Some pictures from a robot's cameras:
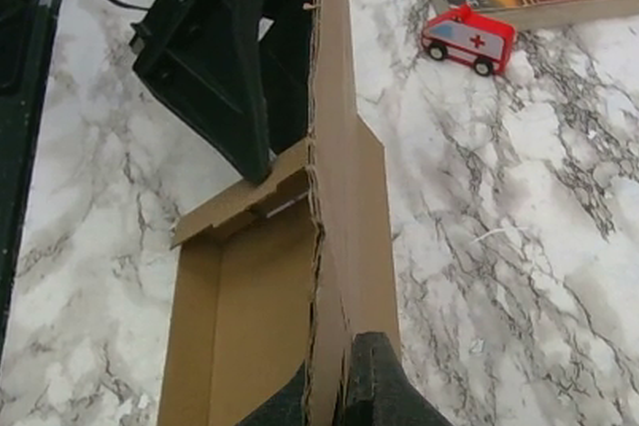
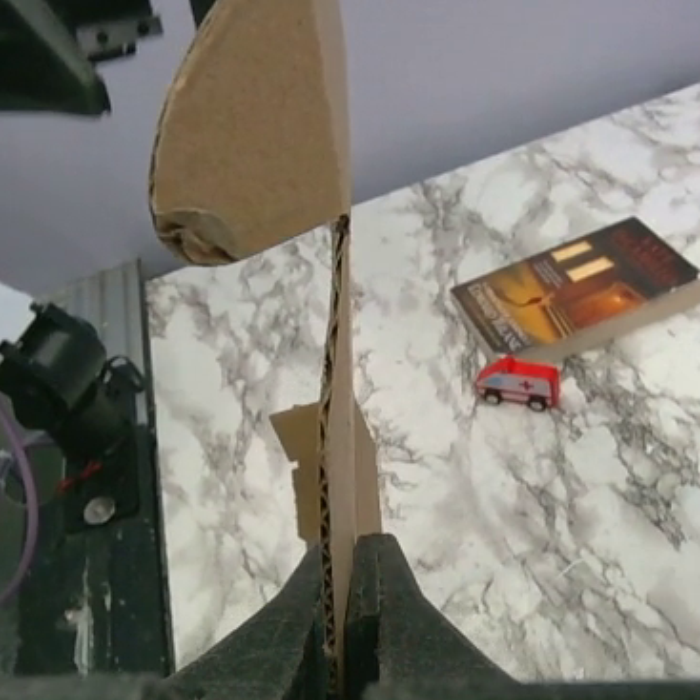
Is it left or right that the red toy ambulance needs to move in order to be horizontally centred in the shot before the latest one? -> left
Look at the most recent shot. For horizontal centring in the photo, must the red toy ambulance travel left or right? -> left
